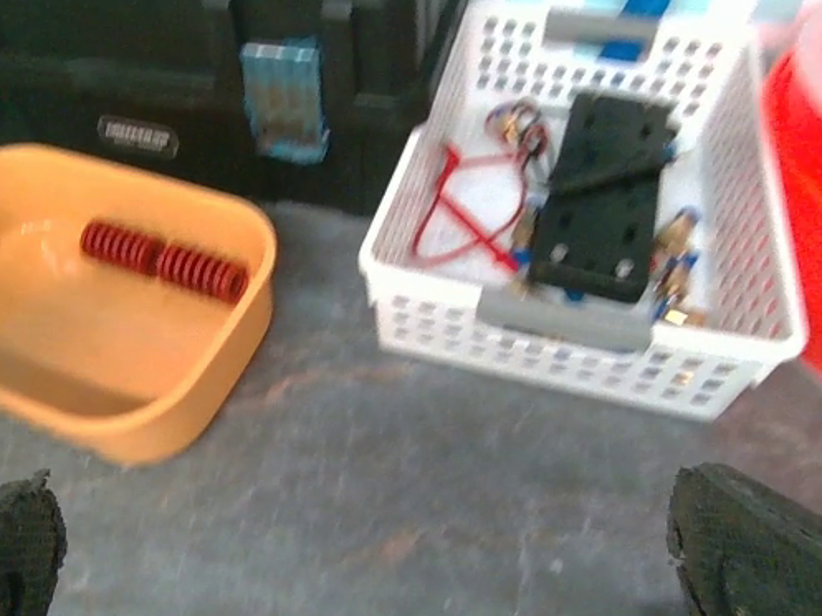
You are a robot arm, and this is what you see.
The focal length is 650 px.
Verify: width of the white basket near (x=693, y=371) > 10 in? No
Can you estimate how far the black toolbox near (x=248, y=43) is from the spring near (x=108, y=242)? Tell me briefly. Best guess: 6.5 in.
Please report the distance between the lens and the spring near (x=108, y=242). Tell me briefly. About 16.9 in.
closer one? the black toolbox near (x=248, y=43) / the white basket near (x=693, y=371)
Tell me briefly. The white basket.
